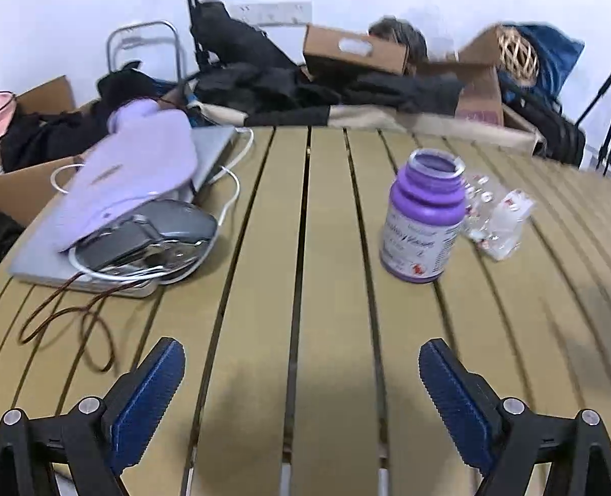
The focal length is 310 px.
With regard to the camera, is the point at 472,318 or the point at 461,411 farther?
the point at 472,318

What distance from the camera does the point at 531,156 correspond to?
19.34 inches

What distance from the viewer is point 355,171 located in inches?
15.73

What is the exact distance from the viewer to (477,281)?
26.0 cm

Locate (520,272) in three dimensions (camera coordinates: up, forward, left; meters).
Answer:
(-0.023, 0.268, -0.225)

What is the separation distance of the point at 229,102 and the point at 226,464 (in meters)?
0.640

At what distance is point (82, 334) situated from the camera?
0.214 meters

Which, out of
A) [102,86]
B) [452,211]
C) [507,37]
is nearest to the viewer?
[452,211]

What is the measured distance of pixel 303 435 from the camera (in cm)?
16.9

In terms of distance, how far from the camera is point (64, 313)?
0.745 feet

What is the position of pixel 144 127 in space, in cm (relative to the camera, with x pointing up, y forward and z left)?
(17.4, 37.8, 22.8)

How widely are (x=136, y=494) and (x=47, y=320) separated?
18.8cm

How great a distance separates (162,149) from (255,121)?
283 mm

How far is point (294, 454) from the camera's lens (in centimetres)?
16.0

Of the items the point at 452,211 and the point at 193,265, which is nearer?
the point at 452,211

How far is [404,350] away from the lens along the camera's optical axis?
0.212m

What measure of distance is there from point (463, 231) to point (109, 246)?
34.7 cm

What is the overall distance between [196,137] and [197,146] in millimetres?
31

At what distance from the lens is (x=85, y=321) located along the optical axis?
22.4cm

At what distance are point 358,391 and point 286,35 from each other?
3.352 feet

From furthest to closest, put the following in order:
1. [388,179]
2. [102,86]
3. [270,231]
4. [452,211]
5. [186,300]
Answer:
[102,86], [388,179], [270,231], [186,300], [452,211]

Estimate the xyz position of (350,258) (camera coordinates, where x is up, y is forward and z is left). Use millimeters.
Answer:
(-10, 282, -41)

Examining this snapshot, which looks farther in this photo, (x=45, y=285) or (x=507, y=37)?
(x=507, y=37)
